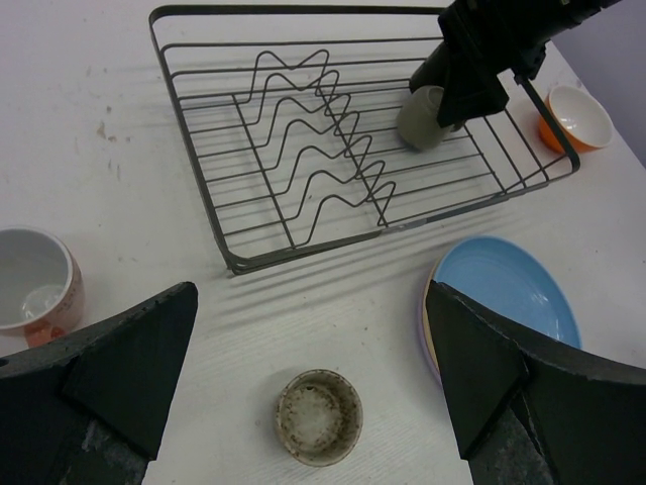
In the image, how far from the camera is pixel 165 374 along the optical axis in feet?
0.397

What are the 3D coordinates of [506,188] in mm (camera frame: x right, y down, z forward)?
(245, -79, 542)

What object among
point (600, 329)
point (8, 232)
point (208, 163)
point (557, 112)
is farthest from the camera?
point (557, 112)

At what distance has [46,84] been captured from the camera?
1.300 ft

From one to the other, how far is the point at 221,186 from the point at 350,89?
0.769 ft

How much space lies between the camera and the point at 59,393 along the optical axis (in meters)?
0.076

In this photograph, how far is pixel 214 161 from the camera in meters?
0.419

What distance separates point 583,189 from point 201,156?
0.556 metres

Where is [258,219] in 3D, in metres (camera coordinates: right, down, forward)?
(-0.073, -0.027, 0.407)

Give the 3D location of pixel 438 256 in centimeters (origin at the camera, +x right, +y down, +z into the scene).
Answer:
(12.8, 1.2, 46.0)

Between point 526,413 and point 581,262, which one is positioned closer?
point 526,413

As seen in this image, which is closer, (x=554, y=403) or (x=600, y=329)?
(x=554, y=403)

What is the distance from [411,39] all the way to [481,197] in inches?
11.23

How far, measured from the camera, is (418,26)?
63.3 centimetres

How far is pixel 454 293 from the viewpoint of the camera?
131 millimetres

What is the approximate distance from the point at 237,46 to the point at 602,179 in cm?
58.5

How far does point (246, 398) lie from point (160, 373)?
0.784 feet

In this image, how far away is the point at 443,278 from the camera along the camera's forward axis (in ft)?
1.362

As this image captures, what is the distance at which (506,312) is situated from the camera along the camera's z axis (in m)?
0.433

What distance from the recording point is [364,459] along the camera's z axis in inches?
13.66

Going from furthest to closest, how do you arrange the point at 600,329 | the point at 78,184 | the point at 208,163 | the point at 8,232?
the point at 600,329 → the point at 208,163 → the point at 78,184 → the point at 8,232

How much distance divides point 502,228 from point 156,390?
48.5cm

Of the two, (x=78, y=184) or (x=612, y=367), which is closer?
(x=612, y=367)
